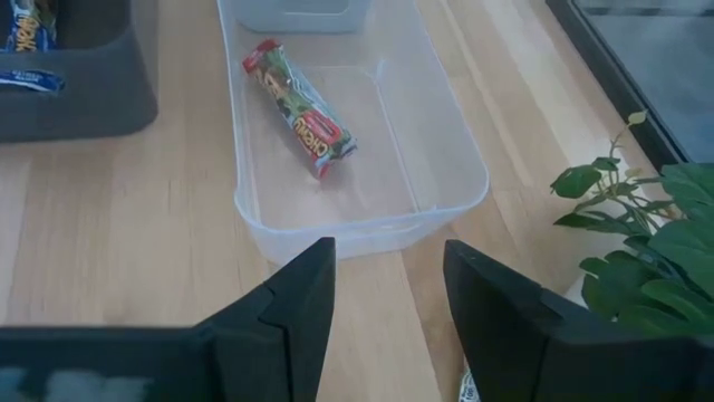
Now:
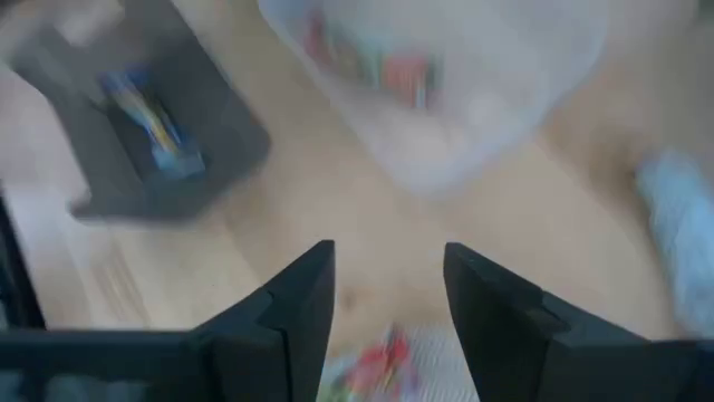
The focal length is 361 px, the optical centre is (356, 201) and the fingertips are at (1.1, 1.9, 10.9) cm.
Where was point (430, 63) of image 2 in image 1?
[343, 136]
